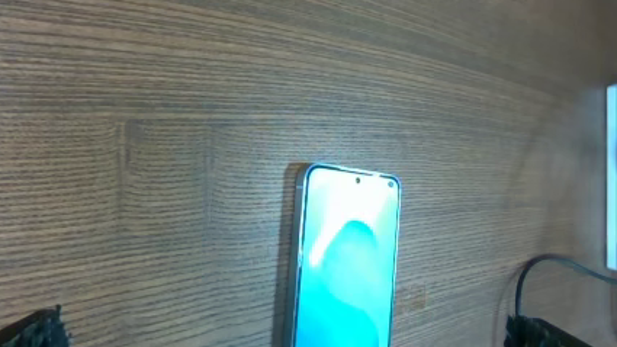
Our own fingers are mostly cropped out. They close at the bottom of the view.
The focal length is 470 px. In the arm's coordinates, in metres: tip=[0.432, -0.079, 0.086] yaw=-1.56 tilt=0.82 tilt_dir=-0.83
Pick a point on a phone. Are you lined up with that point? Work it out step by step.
Phone: pixel (347, 199)
Going straight down, the gripper lands at: (122, 273)
Offset right in the picture ≈ 0.110 m
Offset up in the picture ≈ 0.028 m
Picture right, in the arm's axes = (cos(yaw), sin(yaw)) = (cos(-1.56), sin(-1.56)) = (0.011, -1.000)
Picture up, in the arm's axes = (-sin(yaw), cos(yaw)) = (1.000, 0.011)
Move = offset right × picture right + offset up × picture up = 0.110 × (0.011, -1.000) + 0.028 × (1.000, 0.011) = (0.029, -0.110) m
New position = tip + move = (0.432, -0.079) + (0.029, -0.110) = (0.461, -0.189) m
Distance to move = √(0.029² + (-0.110)²) = 0.114 m
Lined up (within 0.02 m)? 0.114 ≥ 0.02, so no
